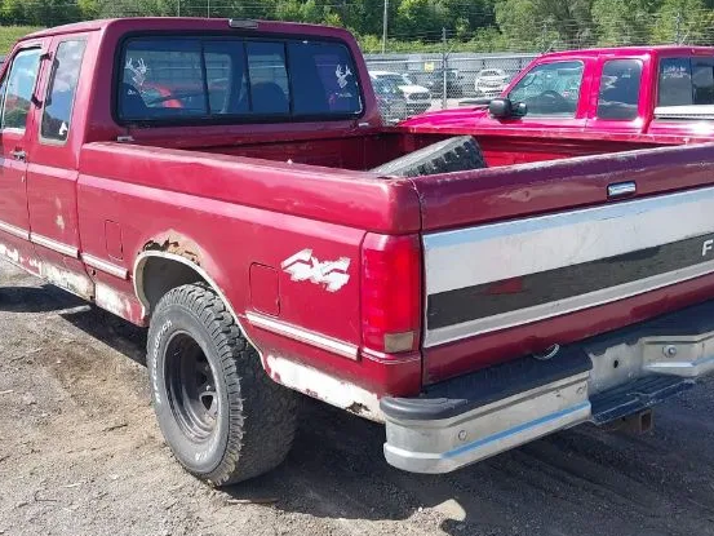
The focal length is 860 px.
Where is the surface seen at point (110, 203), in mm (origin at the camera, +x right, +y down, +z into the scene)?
(-1171, -306, 4036)

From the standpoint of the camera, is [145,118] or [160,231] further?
[145,118]

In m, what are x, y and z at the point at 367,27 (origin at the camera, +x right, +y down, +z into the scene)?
(0.93, -21.89, 78.35)

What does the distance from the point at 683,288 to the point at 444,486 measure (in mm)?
1290

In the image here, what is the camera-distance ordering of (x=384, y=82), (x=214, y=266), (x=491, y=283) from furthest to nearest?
(x=384, y=82)
(x=214, y=266)
(x=491, y=283)

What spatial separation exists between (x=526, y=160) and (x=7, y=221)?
3164 millimetres

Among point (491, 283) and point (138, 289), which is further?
point (138, 289)

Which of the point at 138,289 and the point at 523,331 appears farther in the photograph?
the point at 138,289

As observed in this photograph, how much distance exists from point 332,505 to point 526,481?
2.79ft

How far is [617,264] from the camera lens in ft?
10.7

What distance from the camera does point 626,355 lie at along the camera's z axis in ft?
11.1

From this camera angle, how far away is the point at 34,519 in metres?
3.47

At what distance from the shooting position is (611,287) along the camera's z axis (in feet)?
10.8

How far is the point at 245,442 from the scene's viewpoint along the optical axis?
3420 millimetres

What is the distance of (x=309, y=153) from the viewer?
5144mm

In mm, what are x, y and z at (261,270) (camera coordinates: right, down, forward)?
(-348, 9, 3133)

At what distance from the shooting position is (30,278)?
7393 mm

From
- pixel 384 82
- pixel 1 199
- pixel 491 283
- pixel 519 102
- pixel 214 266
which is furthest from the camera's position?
pixel 384 82

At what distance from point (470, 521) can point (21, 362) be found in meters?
3.17

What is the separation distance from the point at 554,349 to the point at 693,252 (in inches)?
35.6

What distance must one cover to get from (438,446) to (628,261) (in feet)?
3.72

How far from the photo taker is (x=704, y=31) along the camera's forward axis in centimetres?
3368

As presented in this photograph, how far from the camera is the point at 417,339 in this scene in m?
2.74
